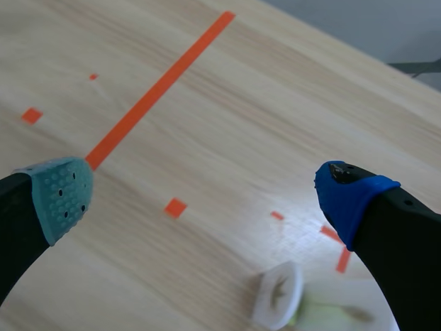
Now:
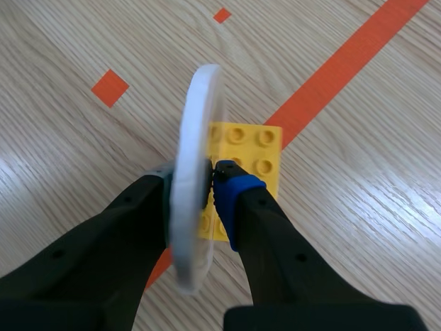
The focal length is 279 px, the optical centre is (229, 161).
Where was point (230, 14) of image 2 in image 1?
[98, 76]
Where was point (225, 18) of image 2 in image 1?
[95, 78]
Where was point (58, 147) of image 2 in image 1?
[1, 147]
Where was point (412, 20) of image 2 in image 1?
[185, 72]
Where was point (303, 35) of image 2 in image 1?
[135, 82]
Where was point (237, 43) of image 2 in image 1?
[102, 88]
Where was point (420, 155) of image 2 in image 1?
[193, 125]
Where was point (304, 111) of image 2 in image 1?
[138, 114]
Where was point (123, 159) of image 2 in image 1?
[43, 147]
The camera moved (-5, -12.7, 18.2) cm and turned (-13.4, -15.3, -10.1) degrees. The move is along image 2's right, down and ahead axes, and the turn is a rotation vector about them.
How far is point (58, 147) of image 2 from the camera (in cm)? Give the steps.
In image 1: (1, 147)
Lens distortion: small
Corrected for the turn = (1, 147) rotated by (13.4, 15.3, 10.1) degrees = (107, 57)
Parallax in y = 57 - 147 = -90 px
Pixels from centre = 57 - 161 = -104 px
Depth = (focal length * move down - pixels from centre * move ahead) / parallax = (279 * (-12.7) - (-104) * 18.2) / (-90) = (-3543.3 - (-1892.8)) / (-90) = -1650.5 / (-90) = 18.3 cm
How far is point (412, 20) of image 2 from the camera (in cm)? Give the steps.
In image 1: (185, 72)
Lens distortion: too large to triangulate
Estimated depth ≈ 18.1 cm
